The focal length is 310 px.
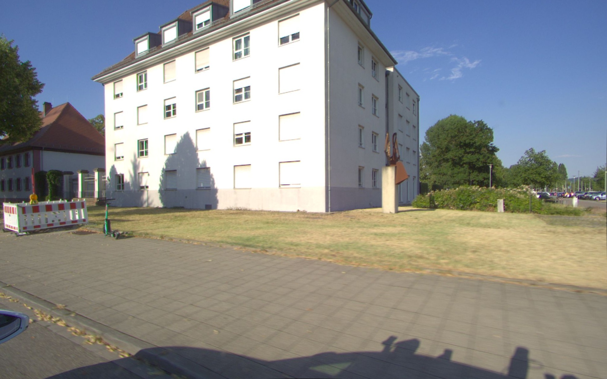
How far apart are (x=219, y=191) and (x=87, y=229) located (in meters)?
9.69

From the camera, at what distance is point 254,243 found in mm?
8077

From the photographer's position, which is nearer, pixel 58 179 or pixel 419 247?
pixel 419 247

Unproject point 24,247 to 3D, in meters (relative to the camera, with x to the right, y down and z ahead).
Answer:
(-7.69, 1.39, 8.56)

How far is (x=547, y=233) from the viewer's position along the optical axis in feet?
33.8

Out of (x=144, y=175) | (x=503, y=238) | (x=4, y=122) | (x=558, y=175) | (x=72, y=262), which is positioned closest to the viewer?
(x=72, y=262)

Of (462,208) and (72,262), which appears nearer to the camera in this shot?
(72,262)

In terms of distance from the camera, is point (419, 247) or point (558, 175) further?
point (558, 175)

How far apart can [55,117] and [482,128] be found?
75.8 metres

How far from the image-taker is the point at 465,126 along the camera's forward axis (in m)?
64.2

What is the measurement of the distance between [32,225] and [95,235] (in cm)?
306

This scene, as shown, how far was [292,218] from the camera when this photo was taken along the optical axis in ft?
48.0

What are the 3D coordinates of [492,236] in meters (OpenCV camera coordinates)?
(5.64, 1.18, 9.28)

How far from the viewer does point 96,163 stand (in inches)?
1743

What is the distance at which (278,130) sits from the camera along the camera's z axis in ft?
61.0

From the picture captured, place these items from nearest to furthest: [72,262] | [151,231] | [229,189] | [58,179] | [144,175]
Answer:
[72,262]
[151,231]
[229,189]
[144,175]
[58,179]

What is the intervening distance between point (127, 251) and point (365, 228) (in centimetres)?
750

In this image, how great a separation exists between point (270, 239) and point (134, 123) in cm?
2391

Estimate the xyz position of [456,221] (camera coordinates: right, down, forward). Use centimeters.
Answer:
(665, 111, 1352)

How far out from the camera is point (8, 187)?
4421 centimetres

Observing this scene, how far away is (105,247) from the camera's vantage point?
8564 millimetres

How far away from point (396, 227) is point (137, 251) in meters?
8.43

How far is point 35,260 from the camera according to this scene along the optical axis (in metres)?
7.12
